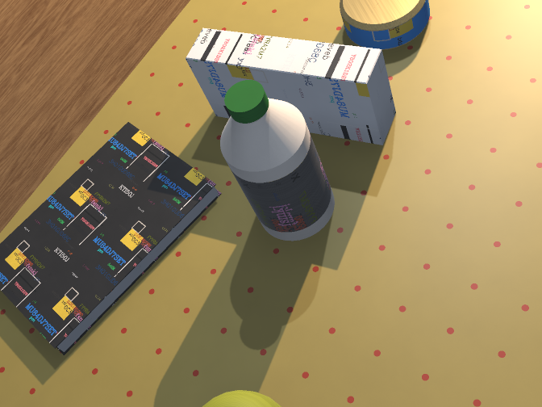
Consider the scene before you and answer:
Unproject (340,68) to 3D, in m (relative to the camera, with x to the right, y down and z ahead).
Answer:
(0.058, -0.112, 0.627)

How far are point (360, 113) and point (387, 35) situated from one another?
0.11 meters

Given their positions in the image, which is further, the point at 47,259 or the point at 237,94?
the point at 47,259

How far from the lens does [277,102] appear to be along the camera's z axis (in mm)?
573

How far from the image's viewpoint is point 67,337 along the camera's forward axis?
0.65 metres

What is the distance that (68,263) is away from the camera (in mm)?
687

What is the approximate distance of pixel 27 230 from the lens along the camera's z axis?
0.72m

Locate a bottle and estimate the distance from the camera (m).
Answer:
(276, 163), 0.564 m

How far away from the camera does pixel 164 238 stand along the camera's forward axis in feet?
2.22

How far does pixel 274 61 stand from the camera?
0.65 m

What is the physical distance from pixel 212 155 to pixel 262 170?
0.17 metres

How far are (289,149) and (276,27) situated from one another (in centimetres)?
27.5

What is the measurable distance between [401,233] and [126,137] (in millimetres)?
293

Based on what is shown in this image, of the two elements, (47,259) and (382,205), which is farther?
(47,259)

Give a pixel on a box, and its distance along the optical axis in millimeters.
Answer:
[302, 79], 642 millimeters

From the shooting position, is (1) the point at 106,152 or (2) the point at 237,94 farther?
(1) the point at 106,152

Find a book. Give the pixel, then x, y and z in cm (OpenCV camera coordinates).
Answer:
(97,235), at (-15.8, 2.9, 69.5)

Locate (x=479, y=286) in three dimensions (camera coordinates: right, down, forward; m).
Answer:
(0.161, 0.064, 0.584)

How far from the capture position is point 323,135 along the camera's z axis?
705 mm

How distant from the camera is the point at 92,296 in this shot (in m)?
0.66
